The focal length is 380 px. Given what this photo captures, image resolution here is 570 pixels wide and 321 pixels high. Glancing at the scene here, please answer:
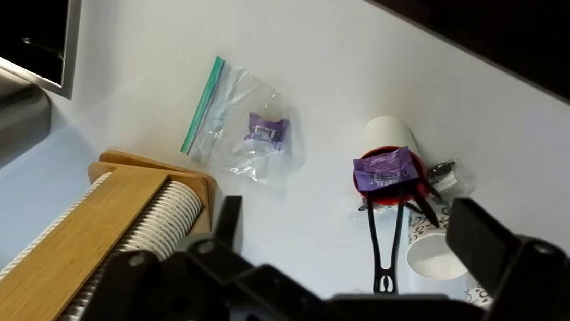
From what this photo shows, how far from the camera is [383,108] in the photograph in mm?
552

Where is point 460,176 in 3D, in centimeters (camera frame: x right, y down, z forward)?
(26.4, 2.4, 58.4)

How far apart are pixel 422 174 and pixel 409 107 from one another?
0.116 m

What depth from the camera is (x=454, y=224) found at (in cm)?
15.8

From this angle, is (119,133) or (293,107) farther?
(119,133)

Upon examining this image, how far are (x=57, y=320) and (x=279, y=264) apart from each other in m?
0.423

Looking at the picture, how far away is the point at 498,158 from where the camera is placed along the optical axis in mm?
559

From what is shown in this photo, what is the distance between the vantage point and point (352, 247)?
2.278 ft

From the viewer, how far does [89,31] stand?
574 mm

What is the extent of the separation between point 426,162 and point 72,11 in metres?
0.572

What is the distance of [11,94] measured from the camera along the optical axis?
0.599m

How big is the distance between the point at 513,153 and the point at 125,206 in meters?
0.564

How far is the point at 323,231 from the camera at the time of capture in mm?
688

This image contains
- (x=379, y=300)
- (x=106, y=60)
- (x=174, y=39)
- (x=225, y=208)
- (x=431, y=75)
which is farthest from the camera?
(x=106, y=60)

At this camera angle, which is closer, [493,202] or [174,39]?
[174,39]

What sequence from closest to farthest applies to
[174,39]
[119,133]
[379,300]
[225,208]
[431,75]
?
[379,300], [225,208], [431,75], [174,39], [119,133]

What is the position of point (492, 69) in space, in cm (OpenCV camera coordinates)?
(26.4, -11.6, 50.1)

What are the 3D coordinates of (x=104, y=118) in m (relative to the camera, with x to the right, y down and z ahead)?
(-0.309, -0.072, 0.649)

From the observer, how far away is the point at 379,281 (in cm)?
42.3

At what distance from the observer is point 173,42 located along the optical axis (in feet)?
1.832

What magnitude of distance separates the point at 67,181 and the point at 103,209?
10.23 inches

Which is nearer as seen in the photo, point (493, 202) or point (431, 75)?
point (431, 75)

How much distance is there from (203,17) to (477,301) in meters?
0.574
